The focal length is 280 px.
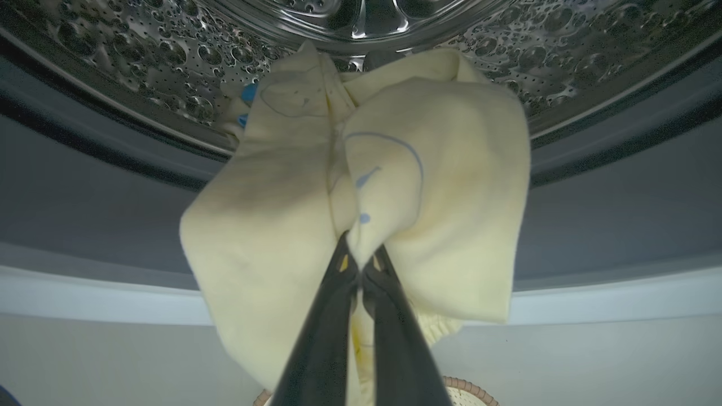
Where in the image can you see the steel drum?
(170, 51)

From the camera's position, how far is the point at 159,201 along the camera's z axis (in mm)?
126

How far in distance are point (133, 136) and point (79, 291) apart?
0.111 m

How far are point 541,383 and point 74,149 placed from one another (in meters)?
0.585

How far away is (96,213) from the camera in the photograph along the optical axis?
0.101m

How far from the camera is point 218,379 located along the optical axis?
43.9 centimetres

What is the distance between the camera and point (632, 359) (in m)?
0.419

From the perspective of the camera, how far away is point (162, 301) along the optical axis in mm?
192

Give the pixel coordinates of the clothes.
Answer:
(440,186)

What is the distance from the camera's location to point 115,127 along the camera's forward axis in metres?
0.115

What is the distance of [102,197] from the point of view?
104 mm

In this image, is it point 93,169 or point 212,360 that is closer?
point 93,169

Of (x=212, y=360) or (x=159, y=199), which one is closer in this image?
(x=159, y=199)

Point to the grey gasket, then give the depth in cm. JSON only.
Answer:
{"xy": [85, 186], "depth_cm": 9.9}

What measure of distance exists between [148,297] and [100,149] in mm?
125

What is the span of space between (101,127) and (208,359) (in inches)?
18.78

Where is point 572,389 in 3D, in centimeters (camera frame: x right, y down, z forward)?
(32.6, 29.7, 40.8)

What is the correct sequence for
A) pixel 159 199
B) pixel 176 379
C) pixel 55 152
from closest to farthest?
pixel 55 152
pixel 159 199
pixel 176 379

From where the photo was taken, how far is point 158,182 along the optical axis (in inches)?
4.99

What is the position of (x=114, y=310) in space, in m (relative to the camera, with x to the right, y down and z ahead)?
(-0.163, 0.075, 0.175)
